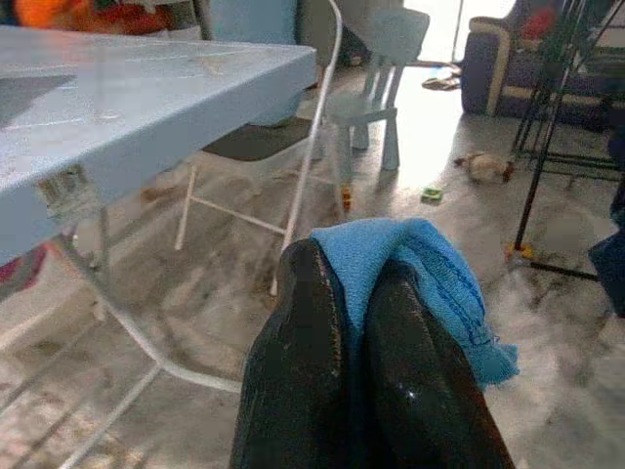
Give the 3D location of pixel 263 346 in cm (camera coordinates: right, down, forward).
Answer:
(-0.9, 1.9, 6.7)

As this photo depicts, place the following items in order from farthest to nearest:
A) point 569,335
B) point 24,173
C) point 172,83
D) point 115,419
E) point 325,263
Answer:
point 569,335
point 115,419
point 172,83
point 24,173
point 325,263

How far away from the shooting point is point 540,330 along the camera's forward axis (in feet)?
3.471

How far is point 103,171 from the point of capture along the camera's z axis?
27.6 centimetres

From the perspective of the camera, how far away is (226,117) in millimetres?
398

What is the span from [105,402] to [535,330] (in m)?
1.091

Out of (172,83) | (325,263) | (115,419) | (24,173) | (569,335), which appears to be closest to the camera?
(325,263)

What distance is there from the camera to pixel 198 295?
117.6cm

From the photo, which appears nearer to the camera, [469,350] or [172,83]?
[469,350]

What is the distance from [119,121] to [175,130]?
0.043 metres

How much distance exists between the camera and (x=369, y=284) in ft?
0.246

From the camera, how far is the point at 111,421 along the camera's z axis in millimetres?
815

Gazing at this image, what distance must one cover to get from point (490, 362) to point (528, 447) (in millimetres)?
935

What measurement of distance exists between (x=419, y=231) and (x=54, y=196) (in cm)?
23.9

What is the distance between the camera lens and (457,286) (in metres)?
0.100

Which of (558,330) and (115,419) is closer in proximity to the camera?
(115,419)

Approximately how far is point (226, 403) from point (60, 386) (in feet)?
1.363

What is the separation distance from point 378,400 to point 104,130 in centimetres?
30.1

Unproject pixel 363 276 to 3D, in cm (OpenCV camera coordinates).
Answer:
(0.9, 0.8, 7.6)

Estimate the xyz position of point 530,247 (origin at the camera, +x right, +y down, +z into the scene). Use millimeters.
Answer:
(712, 47, 1320)

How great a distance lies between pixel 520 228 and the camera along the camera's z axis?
4.014 feet

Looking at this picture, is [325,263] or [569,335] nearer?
[325,263]

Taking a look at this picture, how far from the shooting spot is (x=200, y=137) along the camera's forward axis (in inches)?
14.42
